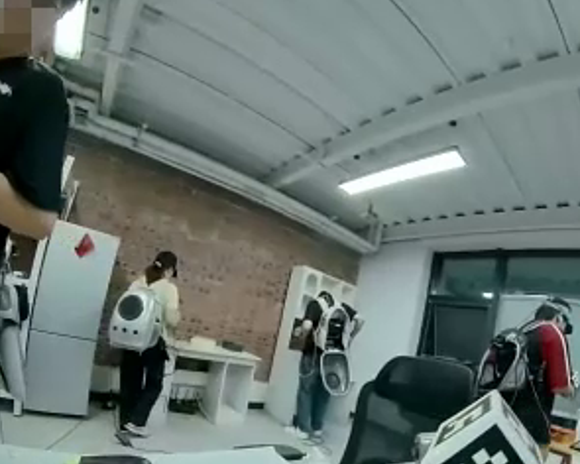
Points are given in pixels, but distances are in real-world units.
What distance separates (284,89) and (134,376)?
8.266ft

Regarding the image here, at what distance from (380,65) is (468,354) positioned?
3.250m

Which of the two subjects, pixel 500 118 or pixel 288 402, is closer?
pixel 500 118

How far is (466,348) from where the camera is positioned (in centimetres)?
314.6

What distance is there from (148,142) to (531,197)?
12.308 ft

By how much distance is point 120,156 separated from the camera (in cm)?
288.2

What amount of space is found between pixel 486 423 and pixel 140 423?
96.66 inches

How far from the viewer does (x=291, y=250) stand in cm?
391.3

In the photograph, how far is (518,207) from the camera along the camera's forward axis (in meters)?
2.867

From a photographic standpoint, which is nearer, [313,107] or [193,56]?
[193,56]

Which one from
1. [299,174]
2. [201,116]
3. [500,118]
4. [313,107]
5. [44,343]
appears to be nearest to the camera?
[44,343]

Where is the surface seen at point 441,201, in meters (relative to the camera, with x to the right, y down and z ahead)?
(1.729, -0.418, 3.306)

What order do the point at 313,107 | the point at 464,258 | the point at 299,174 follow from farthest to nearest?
the point at 464,258 > the point at 299,174 > the point at 313,107

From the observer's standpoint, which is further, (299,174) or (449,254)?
(449,254)

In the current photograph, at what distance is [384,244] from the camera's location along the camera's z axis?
4.351 metres

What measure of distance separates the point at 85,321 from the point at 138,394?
2.314ft

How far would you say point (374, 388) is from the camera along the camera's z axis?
0.914 m

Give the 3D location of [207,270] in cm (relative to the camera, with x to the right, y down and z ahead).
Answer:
(-90.8, 39.5, 320.4)

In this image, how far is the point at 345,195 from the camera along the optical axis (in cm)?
376.4

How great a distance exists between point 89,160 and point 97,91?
65.6 centimetres

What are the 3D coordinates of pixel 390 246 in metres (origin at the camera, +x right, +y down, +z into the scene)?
(1.458, 0.175, 4.258)

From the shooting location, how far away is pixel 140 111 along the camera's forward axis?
285.4cm

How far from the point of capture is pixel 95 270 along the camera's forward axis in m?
2.081
